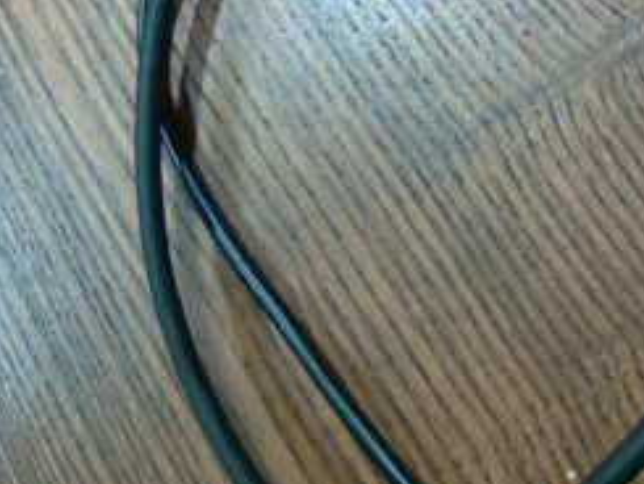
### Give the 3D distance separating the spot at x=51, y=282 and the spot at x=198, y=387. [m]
Estimated: 0.035 meters.

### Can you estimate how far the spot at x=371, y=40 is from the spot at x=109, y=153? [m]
Close to 0.048 meters.

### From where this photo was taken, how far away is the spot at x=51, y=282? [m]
About 0.146 meters.

